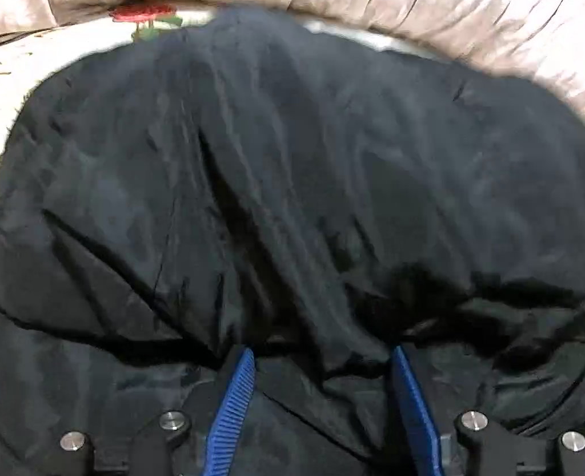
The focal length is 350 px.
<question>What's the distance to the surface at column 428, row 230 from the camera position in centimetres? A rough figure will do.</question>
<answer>11cm</answer>
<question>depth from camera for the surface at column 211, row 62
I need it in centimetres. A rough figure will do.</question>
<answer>13cm</answer>
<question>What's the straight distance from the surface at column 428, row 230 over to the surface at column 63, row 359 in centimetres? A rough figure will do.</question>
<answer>13cm</answer>
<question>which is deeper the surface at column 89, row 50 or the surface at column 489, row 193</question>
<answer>The surface at column 89, row 50</answer>
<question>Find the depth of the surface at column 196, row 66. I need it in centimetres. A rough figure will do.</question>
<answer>13cm</answer>
